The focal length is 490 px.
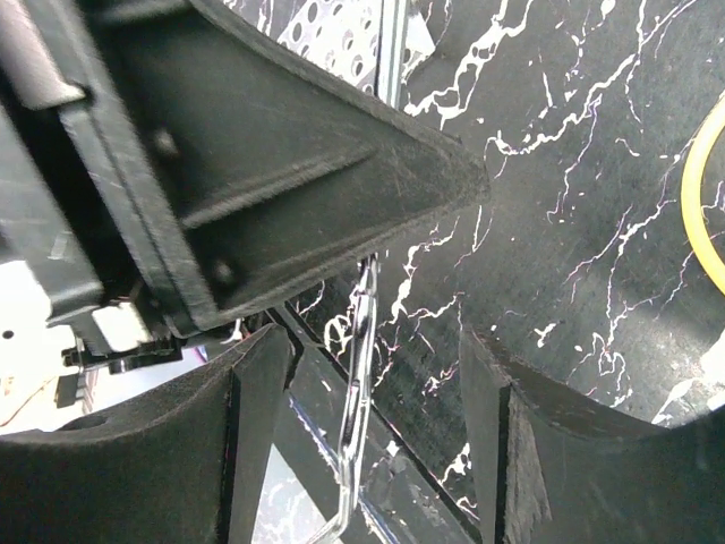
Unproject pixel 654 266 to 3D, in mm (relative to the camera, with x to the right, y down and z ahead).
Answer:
(134, -2, 216)

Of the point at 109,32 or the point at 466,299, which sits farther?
the point at 466,299

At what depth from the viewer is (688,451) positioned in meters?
0.038

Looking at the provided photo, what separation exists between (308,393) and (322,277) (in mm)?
318

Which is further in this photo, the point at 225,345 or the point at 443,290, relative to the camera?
the point at 225,345

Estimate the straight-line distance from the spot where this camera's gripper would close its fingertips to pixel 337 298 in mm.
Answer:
233

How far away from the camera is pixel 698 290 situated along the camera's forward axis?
20.4cm

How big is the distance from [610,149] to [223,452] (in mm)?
217

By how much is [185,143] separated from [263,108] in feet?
0.060

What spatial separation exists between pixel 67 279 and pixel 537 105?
23.3 centimetres

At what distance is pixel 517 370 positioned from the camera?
0.101m

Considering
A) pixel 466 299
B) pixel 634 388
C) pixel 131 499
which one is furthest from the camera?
pixel 466 299

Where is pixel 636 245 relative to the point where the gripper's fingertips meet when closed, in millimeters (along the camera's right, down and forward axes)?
(126, -32, 72)

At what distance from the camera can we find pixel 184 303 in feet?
0.339

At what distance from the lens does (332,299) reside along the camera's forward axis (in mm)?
384

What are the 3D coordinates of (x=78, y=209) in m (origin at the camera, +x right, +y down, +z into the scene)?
(-0.053, -0.012, 0.095)

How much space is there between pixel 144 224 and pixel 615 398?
22.7cm

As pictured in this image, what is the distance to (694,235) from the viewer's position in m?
0.199

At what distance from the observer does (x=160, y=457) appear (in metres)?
0.069

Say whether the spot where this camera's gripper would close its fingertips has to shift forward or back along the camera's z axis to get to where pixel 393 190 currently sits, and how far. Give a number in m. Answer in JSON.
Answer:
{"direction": "back", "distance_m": 0.026}

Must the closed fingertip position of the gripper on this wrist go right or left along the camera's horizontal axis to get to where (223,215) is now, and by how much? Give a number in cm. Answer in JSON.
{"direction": "left", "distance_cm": 3.3}

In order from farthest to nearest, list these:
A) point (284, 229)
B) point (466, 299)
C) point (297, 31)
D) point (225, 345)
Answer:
point (225, 345)
point (297, 31)
point (466, 299)
point (284, 229)

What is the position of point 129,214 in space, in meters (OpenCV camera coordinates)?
(-0.043, -0.011, 0.095)

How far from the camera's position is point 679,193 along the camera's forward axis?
8.15 inches

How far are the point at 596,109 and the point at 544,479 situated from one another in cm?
21.6

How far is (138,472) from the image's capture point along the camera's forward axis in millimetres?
64

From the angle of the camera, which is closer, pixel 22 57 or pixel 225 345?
pixel 22 57
